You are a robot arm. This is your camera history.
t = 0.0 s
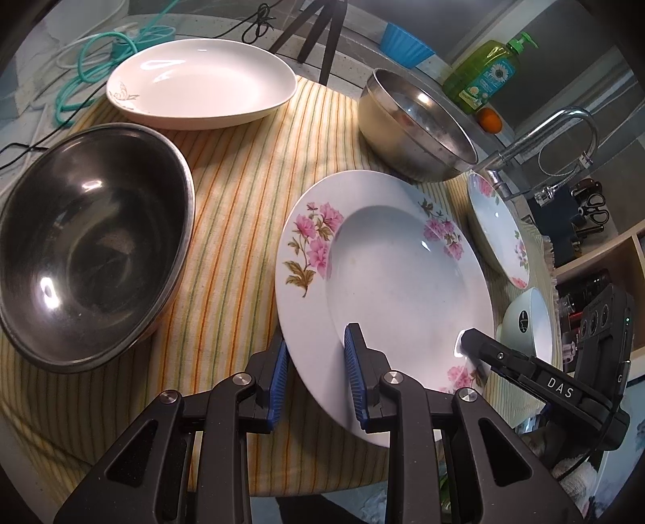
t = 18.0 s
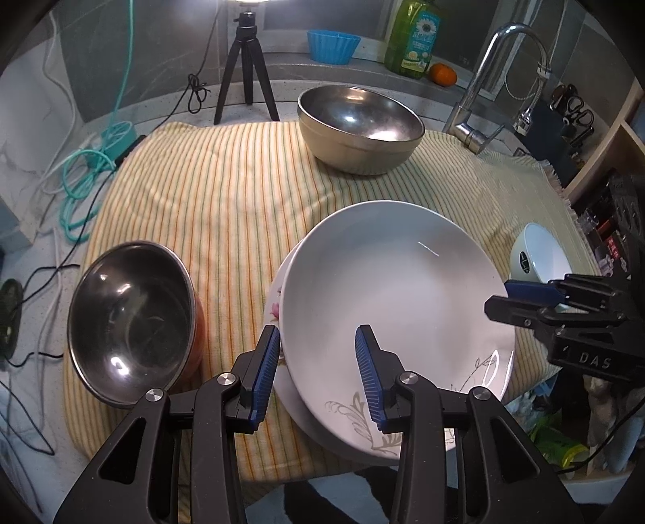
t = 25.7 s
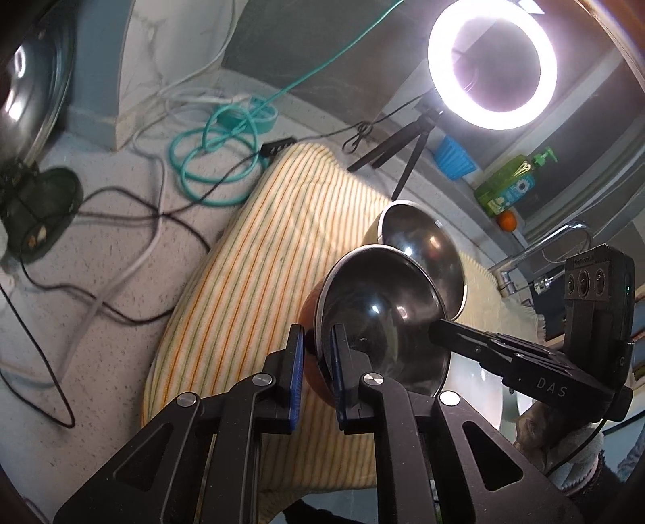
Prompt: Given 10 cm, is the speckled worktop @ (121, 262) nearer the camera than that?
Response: Nope.

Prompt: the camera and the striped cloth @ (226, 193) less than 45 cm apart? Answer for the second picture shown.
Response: Yep.

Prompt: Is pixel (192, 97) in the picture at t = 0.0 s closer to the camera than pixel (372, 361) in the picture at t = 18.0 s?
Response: Nope.

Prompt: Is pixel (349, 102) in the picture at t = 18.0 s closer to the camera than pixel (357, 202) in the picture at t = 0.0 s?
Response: Nope.

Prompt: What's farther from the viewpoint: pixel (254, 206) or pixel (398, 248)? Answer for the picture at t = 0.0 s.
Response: Pixel (398, 248).

